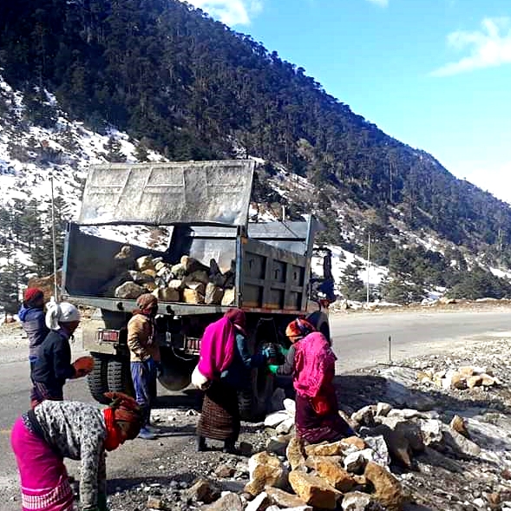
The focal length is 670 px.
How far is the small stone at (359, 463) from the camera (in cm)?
508.2
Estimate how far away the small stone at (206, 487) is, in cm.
493.8
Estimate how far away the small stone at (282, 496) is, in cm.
457.0
